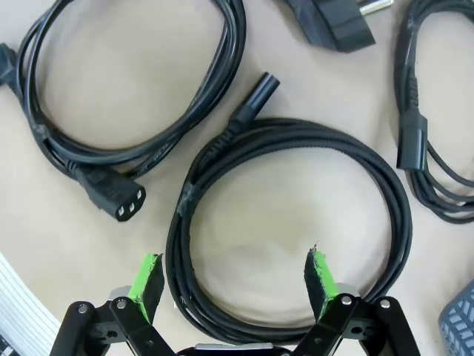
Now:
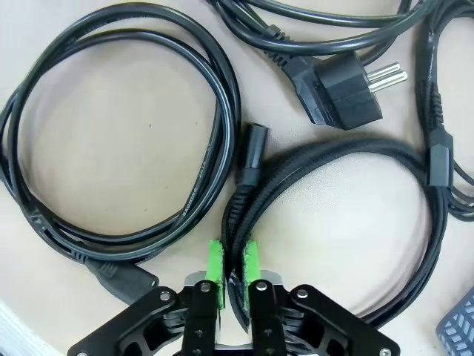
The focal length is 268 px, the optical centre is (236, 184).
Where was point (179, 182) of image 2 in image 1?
[180, 98]
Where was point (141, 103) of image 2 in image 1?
[156, 26]
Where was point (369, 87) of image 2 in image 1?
[360, 9]
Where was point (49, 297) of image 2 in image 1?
[37, 224]
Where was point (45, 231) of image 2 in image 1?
[45, 140]
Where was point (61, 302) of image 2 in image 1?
[46, 230]
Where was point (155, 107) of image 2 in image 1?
[168, 29]
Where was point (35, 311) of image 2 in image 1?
[20, 243]
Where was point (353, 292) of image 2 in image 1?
[352, 247]
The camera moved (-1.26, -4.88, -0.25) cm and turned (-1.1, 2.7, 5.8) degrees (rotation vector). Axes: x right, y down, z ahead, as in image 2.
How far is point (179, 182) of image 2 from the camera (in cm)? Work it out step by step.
In image 1: (180, 98)
Lens distortion: small
With the camera's turn undone = (180, 98) rotated by (1.1, -2.7, -5.8) degrees = (157, 98)
Shift in y = 98 - 182 = -84 px
Pixels from centre = 98 - 184 = -86 px
Depth = (focal length * move down - pixels from centre * move ahead) / shift = (268 * (-4.88) - (-86) * (-0.25)) / (-84) = (-1307.84 - 21.5) / (-84) = -1329.34 / (-84) = 15.8 cm
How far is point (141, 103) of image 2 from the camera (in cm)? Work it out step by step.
In image 1: (156, 26)
Lens distortion: too large to triangulate
Depth ≈ 13.7 cm
